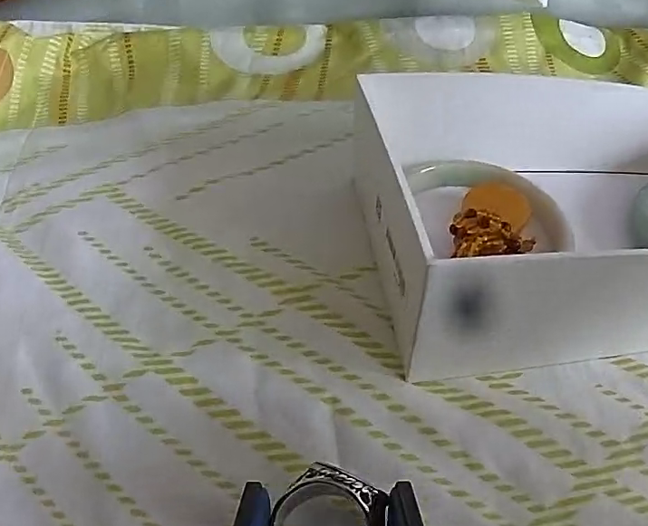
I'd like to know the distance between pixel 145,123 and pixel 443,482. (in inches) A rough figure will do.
8in
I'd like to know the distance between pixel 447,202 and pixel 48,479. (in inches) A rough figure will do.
6in
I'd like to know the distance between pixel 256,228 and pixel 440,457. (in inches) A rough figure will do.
4in
